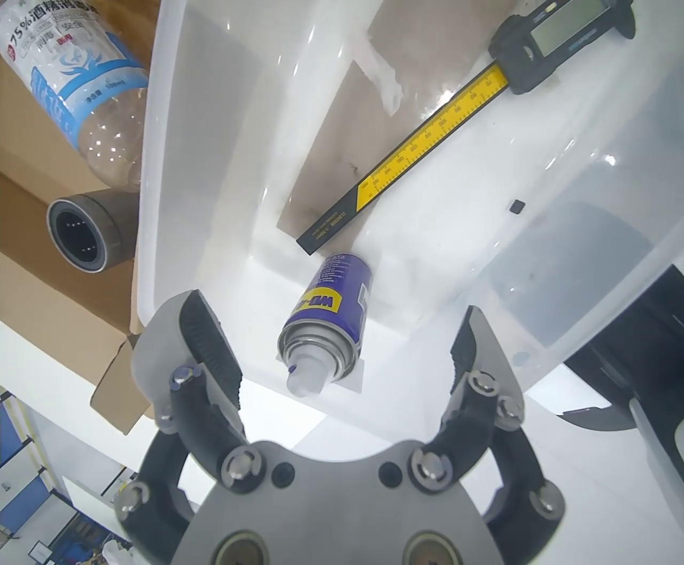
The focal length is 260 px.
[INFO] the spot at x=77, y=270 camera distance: 211 millimeters
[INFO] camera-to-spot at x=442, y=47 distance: 134 millimeters
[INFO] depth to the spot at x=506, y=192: 162 millimeters
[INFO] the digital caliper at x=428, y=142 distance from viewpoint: 152 millimeters
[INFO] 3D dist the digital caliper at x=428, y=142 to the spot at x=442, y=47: 50 millimeters
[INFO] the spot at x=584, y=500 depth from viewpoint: 1236 millimeters
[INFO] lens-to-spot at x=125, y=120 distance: 129 millimeters
